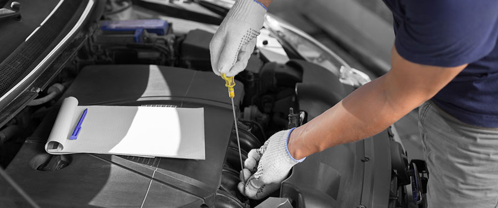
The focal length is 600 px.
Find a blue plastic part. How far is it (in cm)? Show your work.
Location: (137, 26)
Edges: (101, 26), (169, 27)
Size in pixels = sqrt((169 - 101)^2 + (27 - 26)^2) = 68 px
Physical size: about 22.7 cm
Depth = focal length * physical size / size in pixels = 600 * 22.7 / 68 = 200.3 cm
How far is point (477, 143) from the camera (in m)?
1.353
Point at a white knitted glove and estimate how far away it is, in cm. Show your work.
Location: (267, 166)
Edges: (247, 196), (293, 128)
Size in pixels = sqrt((293 - 247)^2 + (196 - 128)^2) = 82 px
Physical size: about 19.9 cm
Depth = focal length * physical size / size in pixels = 600 * 19.9 / 82 = 145.6 cm
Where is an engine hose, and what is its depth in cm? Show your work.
Location: (50, 95)
Edges: (30, 105), (63, 85)
Size in pixels = sqrt((63 - 30)^2 + (105 - 85)^2) = 39 px
Physical size: about 10.9 cm
Depth = focal length * physical size / size in pixels = 600 * 10.9 / 39 = 167.7 cm
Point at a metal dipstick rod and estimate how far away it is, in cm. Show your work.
Location: (231, 95)
Edges: (223, 73), (244, 191)
Size in pixels = sqrt((244 - 223)^2 + (191 - 73)^2) = 120 px
Physical size: about 29.3 cm
Depth = focal length * physical size / size in pixels = 600 * 29.3 / 120 = 146.5 cm
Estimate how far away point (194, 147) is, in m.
1.474
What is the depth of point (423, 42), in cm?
111.5
